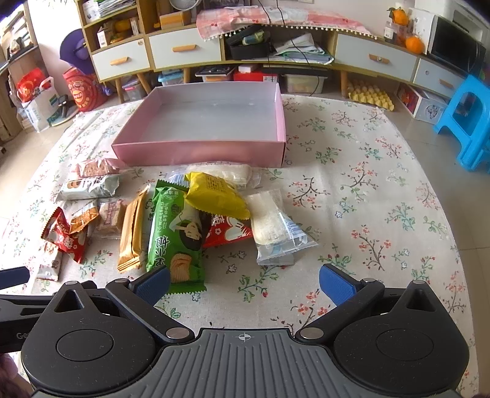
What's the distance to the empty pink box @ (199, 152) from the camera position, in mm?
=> Approx. 292 mm.
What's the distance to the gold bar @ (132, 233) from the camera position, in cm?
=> Approx. 21.6 cm.
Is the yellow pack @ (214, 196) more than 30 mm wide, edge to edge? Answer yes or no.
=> Yes.
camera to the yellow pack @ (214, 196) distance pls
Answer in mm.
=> Approx. 201 mm.
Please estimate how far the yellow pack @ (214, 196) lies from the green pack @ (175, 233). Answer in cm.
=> Approx. 4.8 cm.
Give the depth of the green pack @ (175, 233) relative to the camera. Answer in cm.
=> Approx. 19.6 cm.
